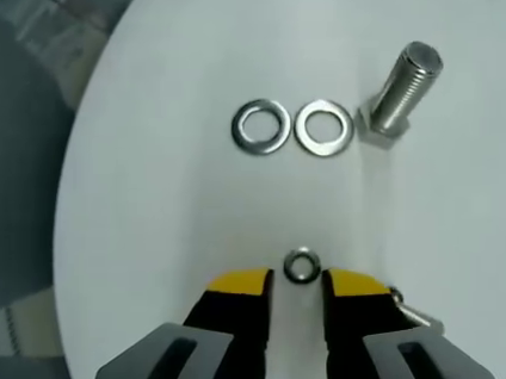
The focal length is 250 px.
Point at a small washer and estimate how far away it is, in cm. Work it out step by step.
Pixel: (257, 148)
Endpoints: (232, 126), (290, 126)
Apparent size = 290 - 232 = 58 px
Physical size: about 3.5 cm
Depth = focal length * physical size / apparent size = 250 * 3.5 / 58 = 15.1 cm
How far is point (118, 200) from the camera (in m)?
0.134
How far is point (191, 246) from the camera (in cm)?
12.6
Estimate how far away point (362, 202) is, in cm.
13.3
